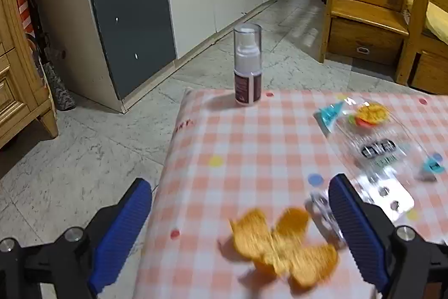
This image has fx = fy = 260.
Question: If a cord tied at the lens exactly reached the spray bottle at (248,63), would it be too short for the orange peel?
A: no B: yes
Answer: A

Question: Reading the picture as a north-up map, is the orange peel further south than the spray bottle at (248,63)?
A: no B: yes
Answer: B

